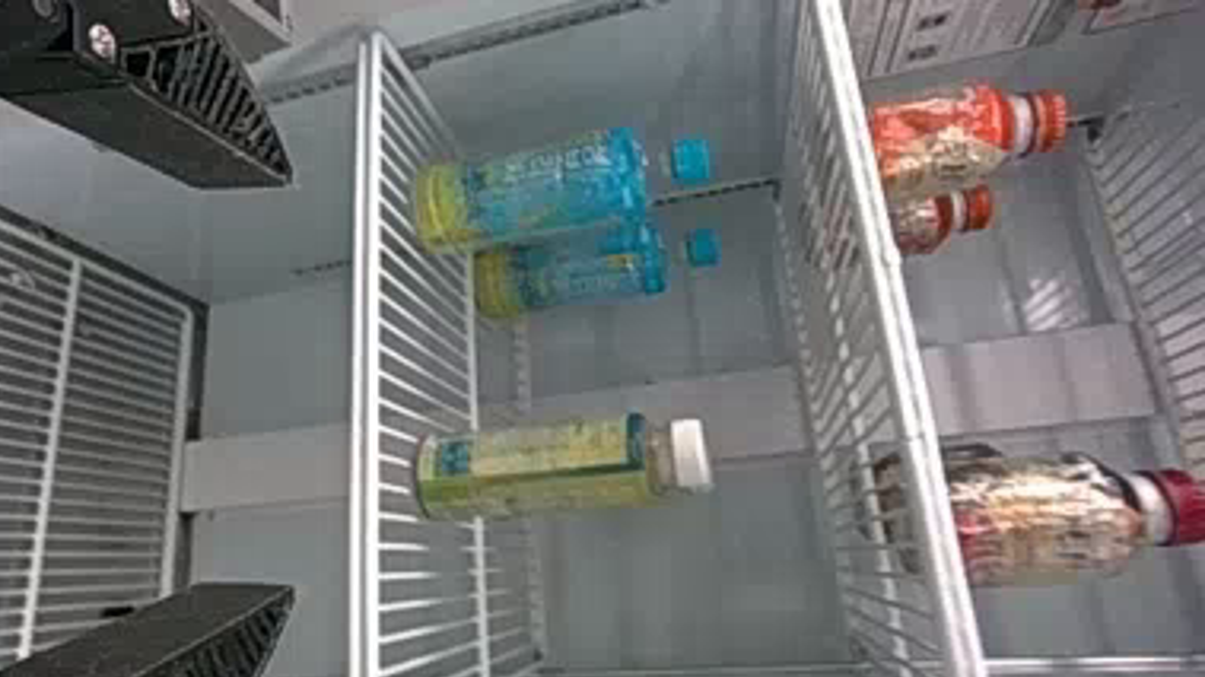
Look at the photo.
Operator: The bottle at x=618, y=462, length end to end, in centimetres? Number only.
Robot: 17.9
Operator: Width across the bottle at x=618, y=462, please. Answer in centimetres. Number only.
Robot: 5.3
Operator: what depth is the bottle at x=618, y=462 at
Answer in centimetres. Number only.
Robot: 41.0
